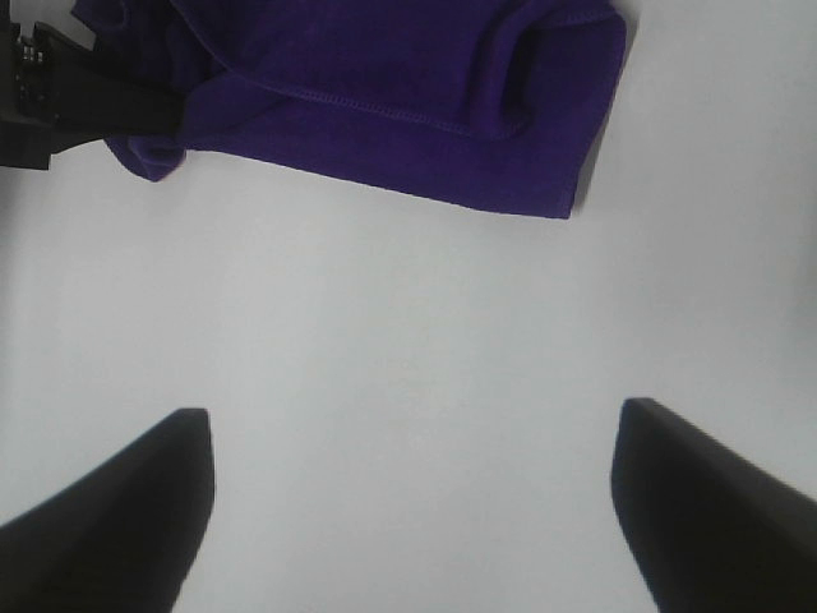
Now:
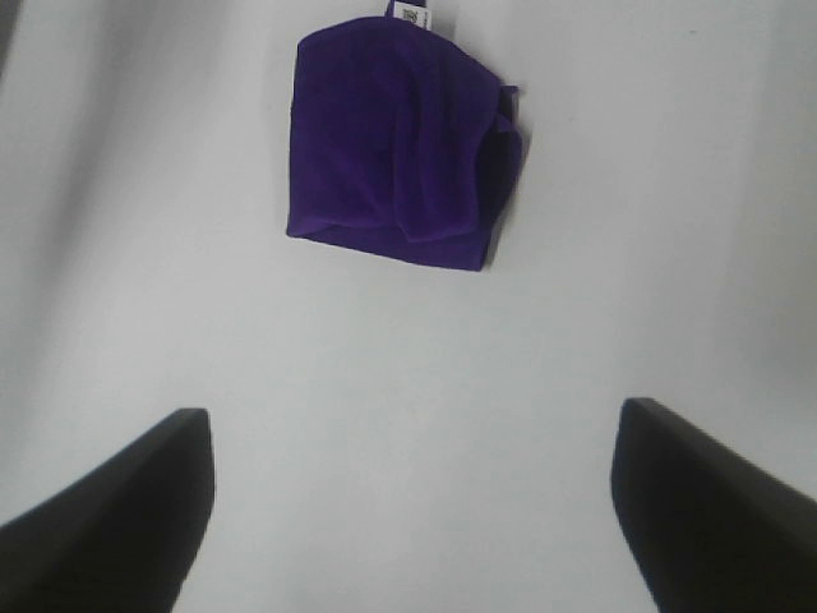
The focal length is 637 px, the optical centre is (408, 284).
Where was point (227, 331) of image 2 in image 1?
[173, 334]
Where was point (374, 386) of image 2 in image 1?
[350, 402]
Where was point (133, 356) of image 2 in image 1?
[71, 362]
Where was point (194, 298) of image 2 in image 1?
[131, 294]
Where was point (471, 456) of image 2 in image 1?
[469, 487]
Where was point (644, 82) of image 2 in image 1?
out of view
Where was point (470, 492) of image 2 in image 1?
[469, 528]
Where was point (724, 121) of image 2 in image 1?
[812, 50]
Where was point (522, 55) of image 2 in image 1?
out of view
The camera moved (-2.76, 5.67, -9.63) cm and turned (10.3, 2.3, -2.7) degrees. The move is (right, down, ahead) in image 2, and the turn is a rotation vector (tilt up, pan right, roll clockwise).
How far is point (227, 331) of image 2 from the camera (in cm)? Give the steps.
In image 1: (173, 334)
Lens distortion: small
Without the rotation = (173, 334) rotated by (-10.3, -2.3, 2.7) degrees = (131, 441)
Shift in y = 441 - 331 = 110 px
Pixels from centre = 441 - 284 = 157 px
Depth = (focal length * move down - pixels from centre * move ahead) / shift = (637 * 5.67 - 157 * (-9.63)) / 110 = (3611.79 - (-1511.91)) / 110 = 5123.7 / 110 = 46.6 cm
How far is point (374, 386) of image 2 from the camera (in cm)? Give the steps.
In image 1: (350, 402)
Lens distortion: small
Without the rotation = (350, 402) rotated by (-10.3, -2.3, 2.7) degrees = (312, 523)
Shift in y = 523 - 386 = 137 px
Pixels from centre = 523 - 284 = 239 px
Depth = (focal length * move down - pixels from centre * move ahead) / shift = (637 * 5.67 - 239 * (-9.63)) / 137 = (3611.79 - (-2301.57)) / 137 = 5913.36 / 137 = 43.2 cm
